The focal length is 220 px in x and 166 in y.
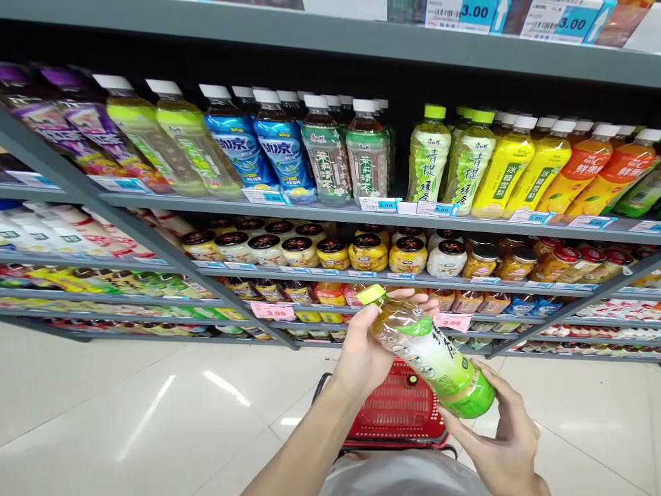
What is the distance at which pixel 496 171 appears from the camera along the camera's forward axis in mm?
287

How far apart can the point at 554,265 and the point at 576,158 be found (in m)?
0.374

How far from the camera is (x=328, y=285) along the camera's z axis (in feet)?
2.643

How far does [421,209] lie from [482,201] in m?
0.117

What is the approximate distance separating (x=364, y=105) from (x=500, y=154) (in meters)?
0.220

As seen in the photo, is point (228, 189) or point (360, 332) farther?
point (228, 189)

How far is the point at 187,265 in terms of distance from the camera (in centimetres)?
79.5

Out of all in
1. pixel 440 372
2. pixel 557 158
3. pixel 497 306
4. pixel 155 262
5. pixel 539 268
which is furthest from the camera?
pixel 155 262

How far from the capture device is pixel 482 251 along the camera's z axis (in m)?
0.461

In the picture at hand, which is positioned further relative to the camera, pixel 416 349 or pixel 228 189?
pixel 228 189

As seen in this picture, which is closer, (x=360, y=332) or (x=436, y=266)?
(x=360, y=332)

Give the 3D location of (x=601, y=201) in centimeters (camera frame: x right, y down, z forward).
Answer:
(47.1, -11.3, 24.9)

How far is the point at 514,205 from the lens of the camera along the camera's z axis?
0.321 meters

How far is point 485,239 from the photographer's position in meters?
0.519

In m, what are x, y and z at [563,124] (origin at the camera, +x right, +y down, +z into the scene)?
(0.322, -0.243, 0.217)

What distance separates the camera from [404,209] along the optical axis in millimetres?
396

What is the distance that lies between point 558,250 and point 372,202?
19.54 inches

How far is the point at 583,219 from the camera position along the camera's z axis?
0.913 feet

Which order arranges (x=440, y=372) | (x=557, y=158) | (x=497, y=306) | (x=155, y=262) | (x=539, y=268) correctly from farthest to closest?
(x=155, y=262)
(x=497, y=306)
(x=539, y=268)
(x=557, y=158)
(x=440, y=372)

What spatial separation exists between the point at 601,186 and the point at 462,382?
1.530 feet

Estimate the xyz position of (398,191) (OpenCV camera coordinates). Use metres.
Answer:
(0.154, -0.181, 0.507)

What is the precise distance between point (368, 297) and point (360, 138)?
0.298 meters

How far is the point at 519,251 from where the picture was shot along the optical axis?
44.6 centimetres
